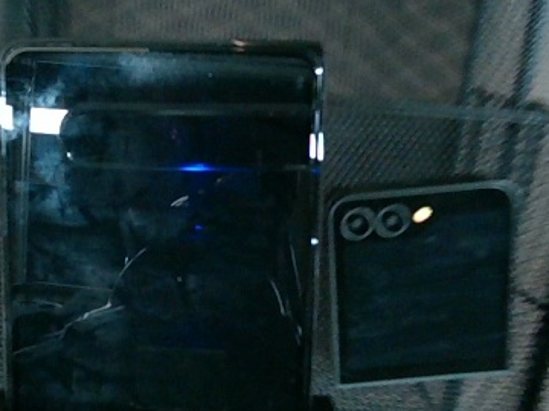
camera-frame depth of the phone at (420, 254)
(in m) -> 0.227 m
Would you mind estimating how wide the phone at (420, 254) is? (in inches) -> 2.7 in
